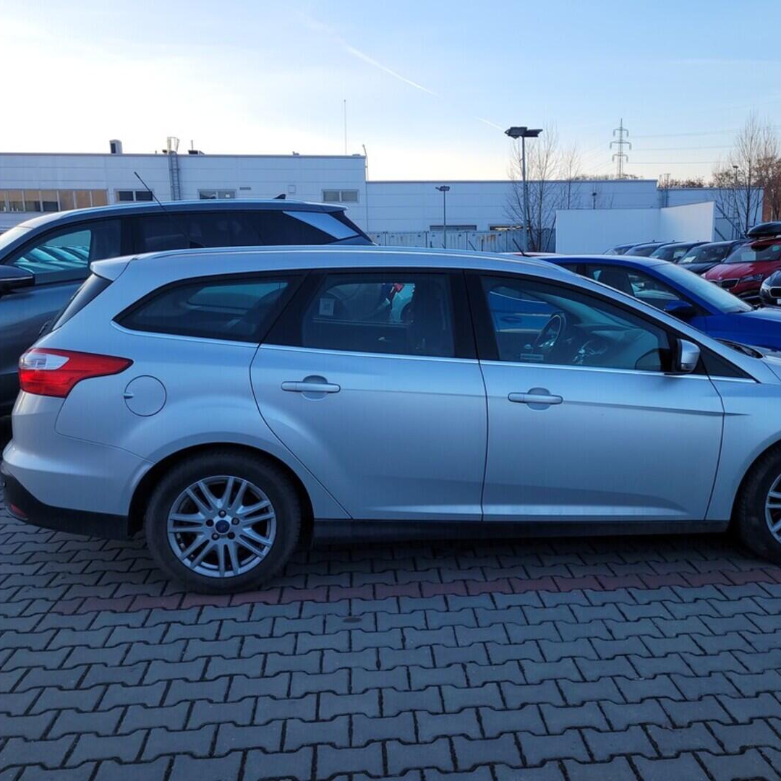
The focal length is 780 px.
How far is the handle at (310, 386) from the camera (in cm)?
319.0
